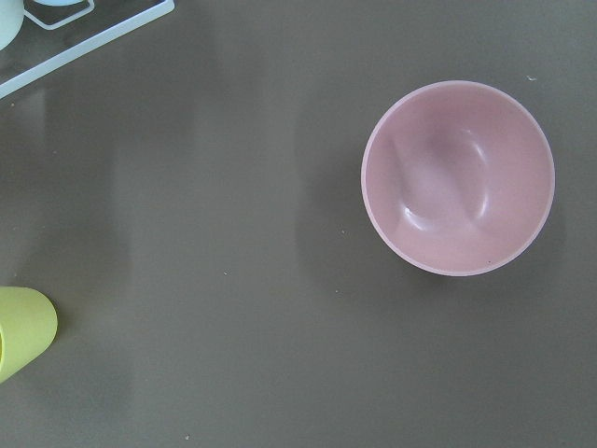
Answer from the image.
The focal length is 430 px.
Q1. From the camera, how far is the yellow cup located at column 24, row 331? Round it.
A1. 30 centimeters.

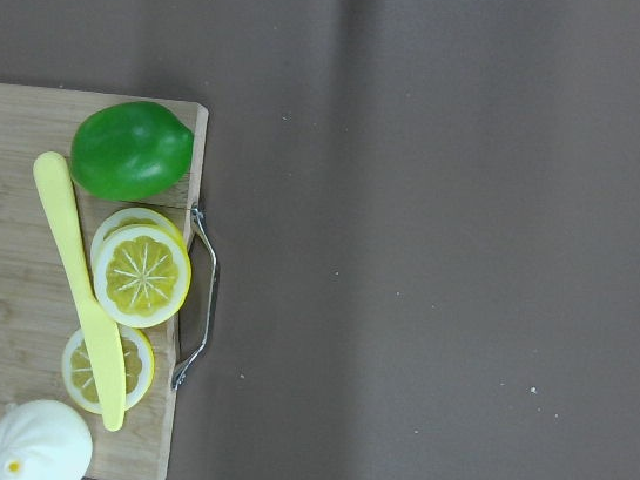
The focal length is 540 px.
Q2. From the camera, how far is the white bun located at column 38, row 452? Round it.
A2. 31 centimeters.

